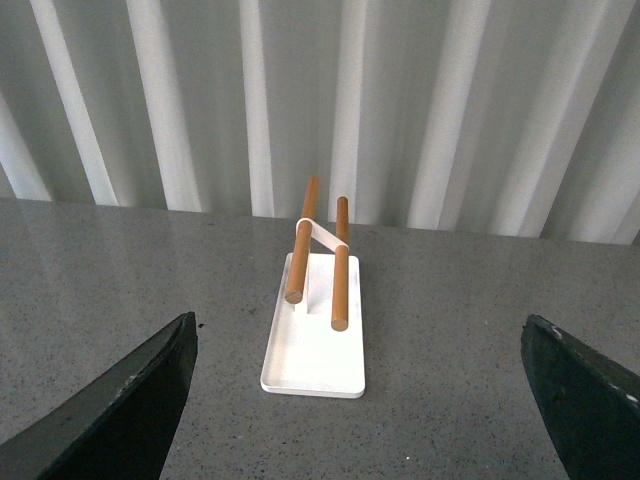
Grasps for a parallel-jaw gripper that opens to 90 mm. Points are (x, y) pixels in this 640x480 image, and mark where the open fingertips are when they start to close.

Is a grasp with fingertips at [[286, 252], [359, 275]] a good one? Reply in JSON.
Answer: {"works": true}

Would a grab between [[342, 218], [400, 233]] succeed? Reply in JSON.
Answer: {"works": false, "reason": "finger_hits_object"}

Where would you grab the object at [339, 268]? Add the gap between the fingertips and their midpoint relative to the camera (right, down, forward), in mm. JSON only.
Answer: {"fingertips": [[327, 227], [329, 251]], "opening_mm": 55, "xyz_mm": [9, -8, 453]}

